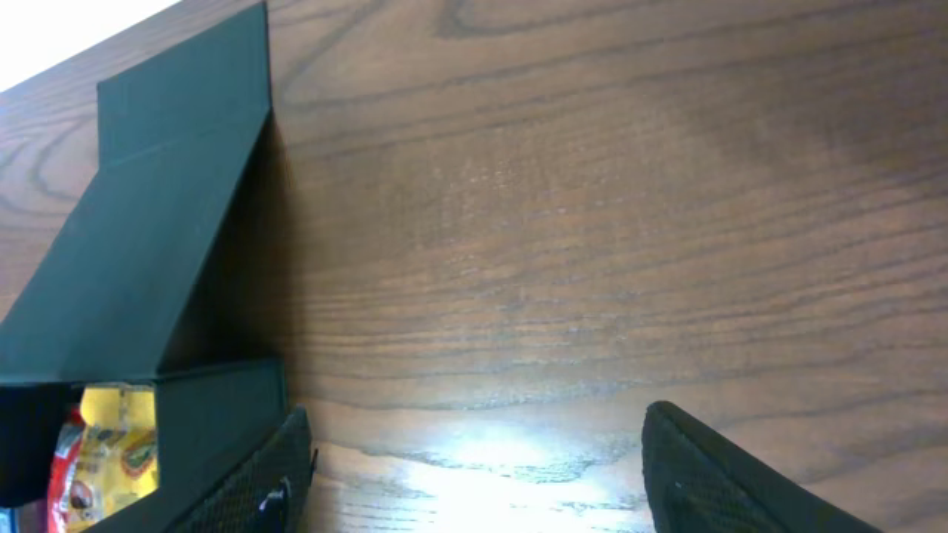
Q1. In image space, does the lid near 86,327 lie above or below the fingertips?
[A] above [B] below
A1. A

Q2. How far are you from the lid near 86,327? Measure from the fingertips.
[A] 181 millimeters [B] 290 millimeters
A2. B

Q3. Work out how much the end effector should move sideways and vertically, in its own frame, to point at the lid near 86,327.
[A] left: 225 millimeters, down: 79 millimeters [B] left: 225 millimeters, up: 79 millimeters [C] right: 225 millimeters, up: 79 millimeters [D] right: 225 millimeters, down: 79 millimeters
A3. A

